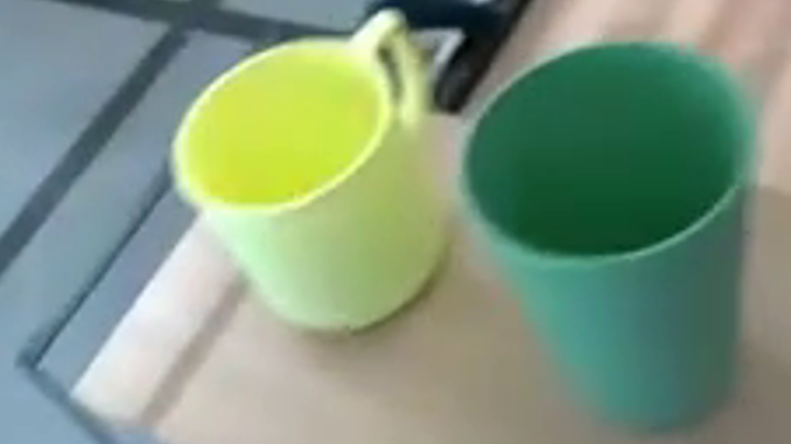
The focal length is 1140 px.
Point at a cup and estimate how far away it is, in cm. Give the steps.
Position in the image: (617, 218)
Edge pixels: (607, 43), (607, 417)
Size in pixels = 417 - 43 = 374 px
Real size: about 12.6 cm
Depth = focal length * real size / size in pixels = 1140 * 12.6 / 374 = 38.4 cm
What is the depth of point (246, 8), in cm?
234.1
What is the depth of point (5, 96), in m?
2.425
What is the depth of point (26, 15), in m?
2.568
